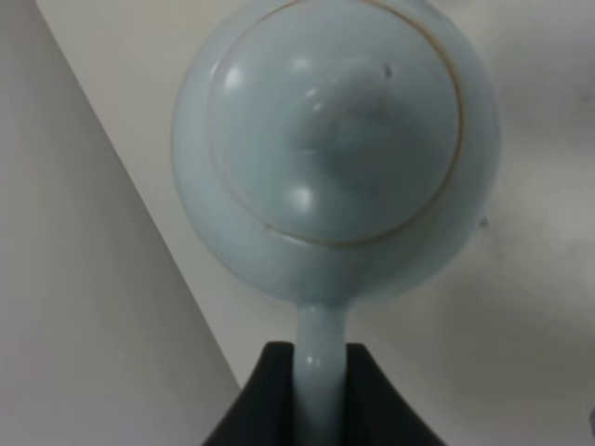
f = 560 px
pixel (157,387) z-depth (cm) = 35.7
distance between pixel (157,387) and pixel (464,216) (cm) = 24.0
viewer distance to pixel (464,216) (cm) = 20.0
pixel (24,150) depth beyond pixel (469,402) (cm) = 12.6
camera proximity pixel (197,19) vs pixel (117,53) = pixel (197,19)
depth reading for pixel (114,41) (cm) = 33.3
